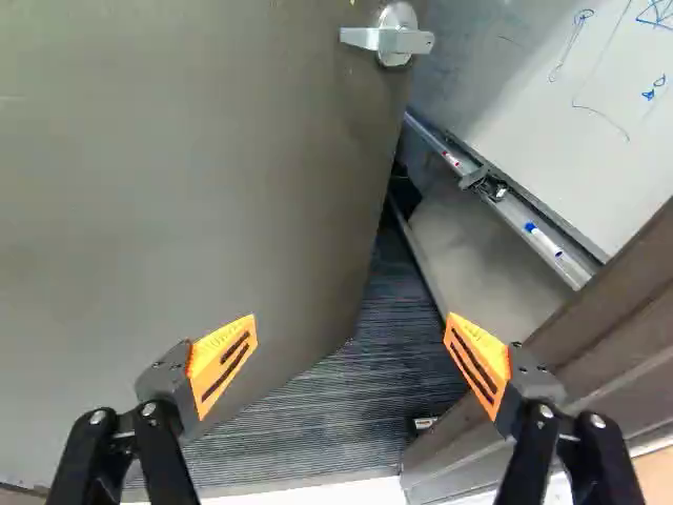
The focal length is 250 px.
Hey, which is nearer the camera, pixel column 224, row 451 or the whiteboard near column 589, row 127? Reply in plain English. Going with the whiteboard near column 589, row 127.
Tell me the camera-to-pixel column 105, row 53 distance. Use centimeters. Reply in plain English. Its depth is about 22.6 cm.
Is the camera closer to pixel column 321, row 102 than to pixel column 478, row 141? yes
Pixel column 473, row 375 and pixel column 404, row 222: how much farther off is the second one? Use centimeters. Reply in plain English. Approximately 160.9 cm.
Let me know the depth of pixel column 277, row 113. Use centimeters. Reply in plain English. That's 36.7 cm.
